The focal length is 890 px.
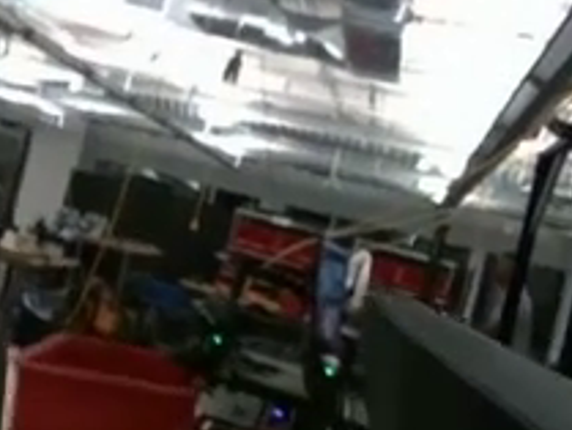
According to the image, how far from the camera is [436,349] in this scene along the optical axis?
9.3cm

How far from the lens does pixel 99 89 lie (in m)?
5.828

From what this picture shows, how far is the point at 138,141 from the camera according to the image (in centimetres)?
580.0

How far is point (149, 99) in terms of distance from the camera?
5.824 m

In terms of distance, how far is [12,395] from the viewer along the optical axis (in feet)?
6.478

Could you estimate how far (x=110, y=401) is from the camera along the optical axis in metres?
1.951

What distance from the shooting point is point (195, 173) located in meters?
5.795

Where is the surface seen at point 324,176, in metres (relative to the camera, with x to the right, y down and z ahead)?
(0.215, -0.248, 5.785)

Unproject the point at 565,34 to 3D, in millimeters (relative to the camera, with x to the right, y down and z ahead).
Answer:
(919, -615, 3204)

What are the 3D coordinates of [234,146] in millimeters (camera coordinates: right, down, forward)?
(-357, -448, 5816)

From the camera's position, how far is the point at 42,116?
5745 millimetres

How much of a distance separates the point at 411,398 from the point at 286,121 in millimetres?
5744

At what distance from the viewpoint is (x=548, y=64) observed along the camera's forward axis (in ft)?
11.594
